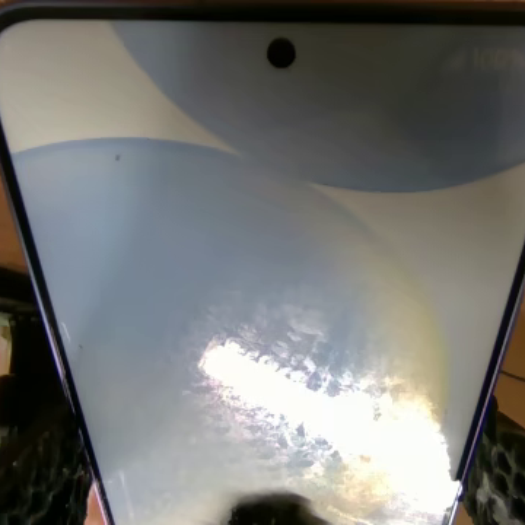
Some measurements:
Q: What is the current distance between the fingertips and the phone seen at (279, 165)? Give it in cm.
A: 5.7 centimeters.
